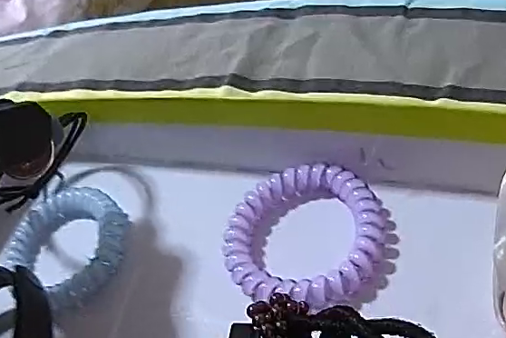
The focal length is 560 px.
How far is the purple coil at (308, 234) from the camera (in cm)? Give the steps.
Actual span ≈ 5.1 cm
Edge pixels: (227, 222), (383, 246)
Apparent span = sqrt((383 - 227)^2 + (246 - 222)^2) = 158 px
Depth = focal length * actual span / apparent span = 560 * 5.1 / 158 = 18.1 cm
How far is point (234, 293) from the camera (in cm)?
17.2
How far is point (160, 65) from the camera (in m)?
0.265
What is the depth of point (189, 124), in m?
0.196
